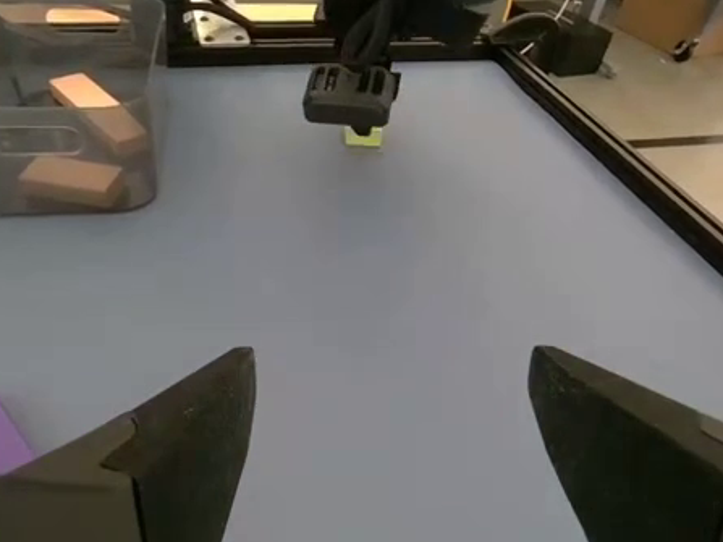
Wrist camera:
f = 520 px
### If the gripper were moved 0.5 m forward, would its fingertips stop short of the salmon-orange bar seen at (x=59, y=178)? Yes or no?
no

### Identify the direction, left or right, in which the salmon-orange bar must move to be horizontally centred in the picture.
right

